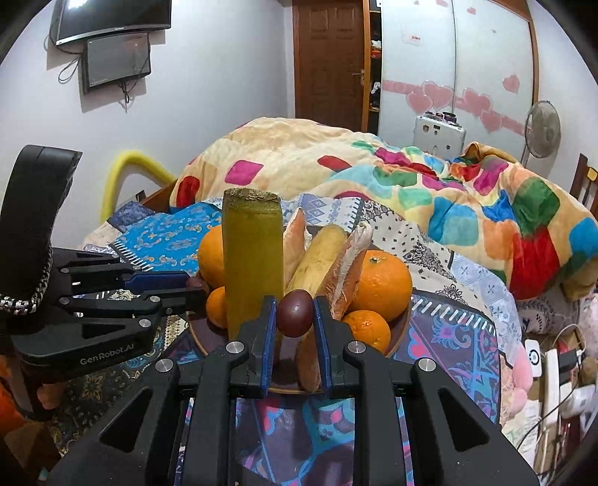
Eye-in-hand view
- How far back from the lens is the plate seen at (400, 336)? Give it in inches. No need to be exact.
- approx. 6 in
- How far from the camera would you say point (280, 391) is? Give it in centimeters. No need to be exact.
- approx. 12 cm
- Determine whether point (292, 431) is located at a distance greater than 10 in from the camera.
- nope
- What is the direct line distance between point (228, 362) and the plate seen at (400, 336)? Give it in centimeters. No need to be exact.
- approx. 13 cm
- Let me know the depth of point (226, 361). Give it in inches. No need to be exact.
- approx. 3 in
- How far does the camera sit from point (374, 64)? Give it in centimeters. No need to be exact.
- approx. 135 cm
